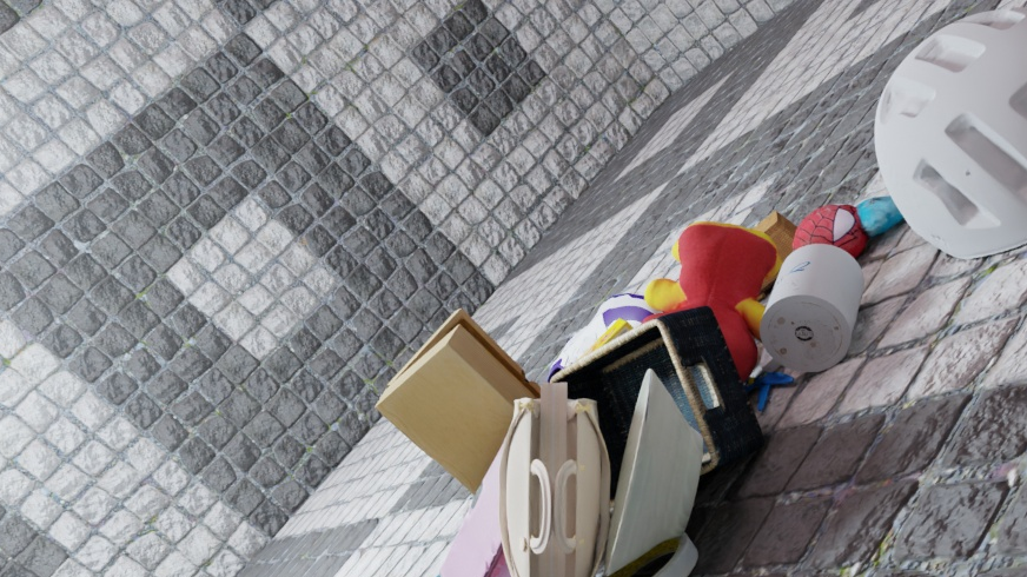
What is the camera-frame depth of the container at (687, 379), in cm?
101.9
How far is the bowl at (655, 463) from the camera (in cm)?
90.4
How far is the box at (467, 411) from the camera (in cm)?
119.1
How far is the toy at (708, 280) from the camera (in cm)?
110.3
